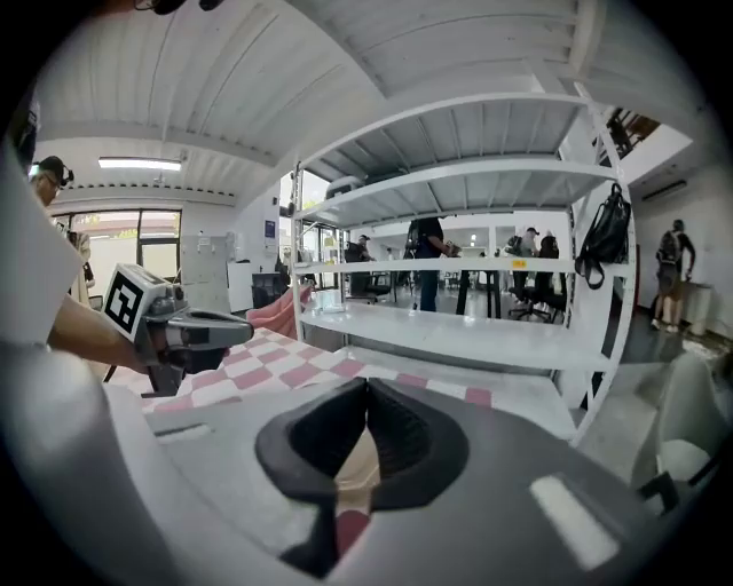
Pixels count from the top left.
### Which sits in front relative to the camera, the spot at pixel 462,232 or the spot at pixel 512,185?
the spot at pixel 512,185

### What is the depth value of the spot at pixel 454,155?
around 3.6 feet

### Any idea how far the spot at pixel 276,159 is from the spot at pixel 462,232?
around 23.9 feet

